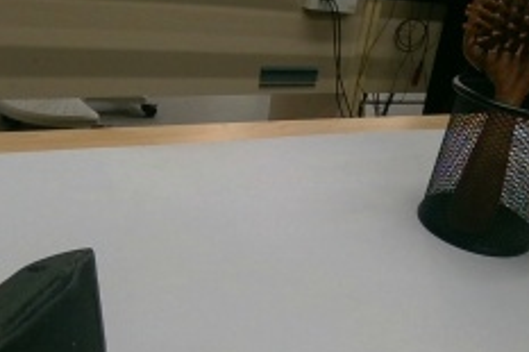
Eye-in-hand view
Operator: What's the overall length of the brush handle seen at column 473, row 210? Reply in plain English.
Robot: 3.1 inches.
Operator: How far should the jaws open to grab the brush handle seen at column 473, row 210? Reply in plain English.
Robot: Around 0.9 inches across.
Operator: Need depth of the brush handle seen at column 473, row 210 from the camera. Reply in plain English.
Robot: Depth: 12.6 inches.
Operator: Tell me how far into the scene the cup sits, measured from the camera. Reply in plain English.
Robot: Around 11.5 inches.
